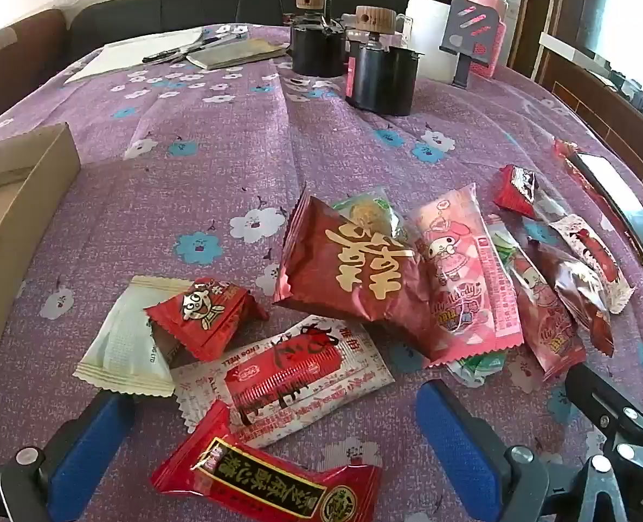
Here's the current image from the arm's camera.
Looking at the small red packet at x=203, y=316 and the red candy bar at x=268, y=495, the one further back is the small red packet.
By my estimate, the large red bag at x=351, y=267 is 116 mm from the camera.
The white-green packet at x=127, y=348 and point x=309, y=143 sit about 169 mm from each other.
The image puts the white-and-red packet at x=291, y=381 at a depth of 103 mm.
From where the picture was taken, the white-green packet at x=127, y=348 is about 93 mm away.
